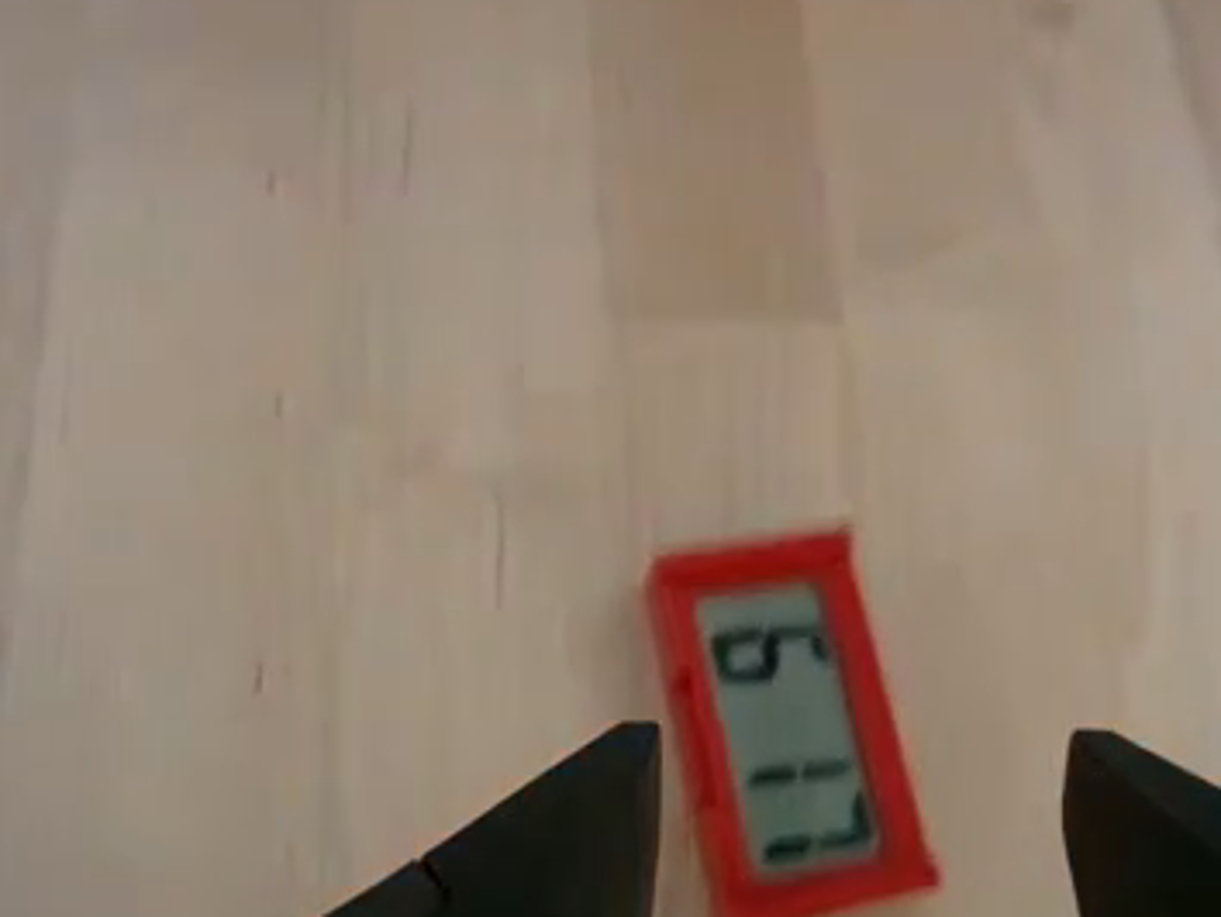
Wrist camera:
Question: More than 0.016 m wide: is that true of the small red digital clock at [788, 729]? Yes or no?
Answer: yes

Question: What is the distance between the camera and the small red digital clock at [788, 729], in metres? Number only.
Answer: 0.181

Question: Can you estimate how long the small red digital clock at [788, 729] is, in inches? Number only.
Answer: 2.4

